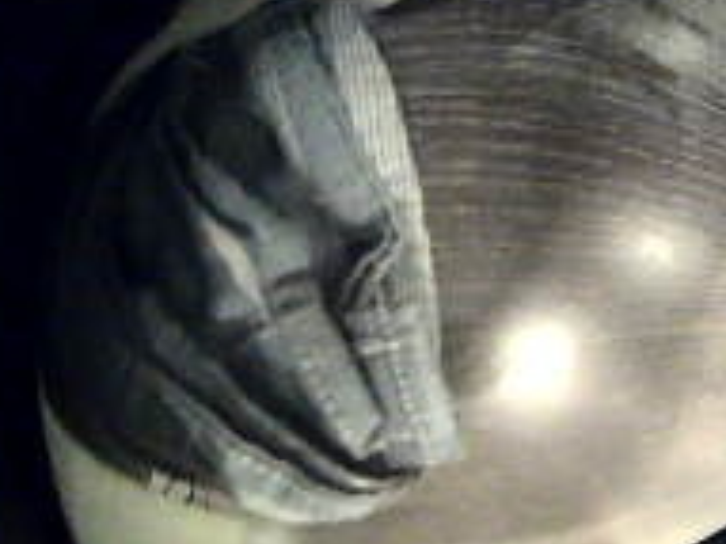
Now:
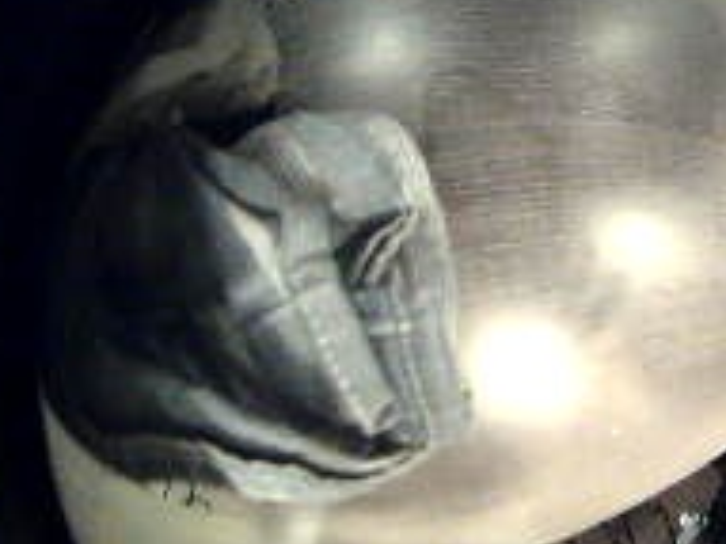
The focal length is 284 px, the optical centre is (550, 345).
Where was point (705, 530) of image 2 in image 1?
hidden
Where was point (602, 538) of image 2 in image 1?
hidden
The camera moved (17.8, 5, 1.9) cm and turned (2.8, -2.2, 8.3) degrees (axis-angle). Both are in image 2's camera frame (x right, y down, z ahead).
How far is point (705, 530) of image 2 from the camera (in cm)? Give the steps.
Same point in image 1: hidden, so can't triangulate
Depth ≈ 218.1 cm
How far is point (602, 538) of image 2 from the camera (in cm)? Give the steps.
Same point in image 1: hidden, so can't triangulate
Depth ≈ 179.8 cm
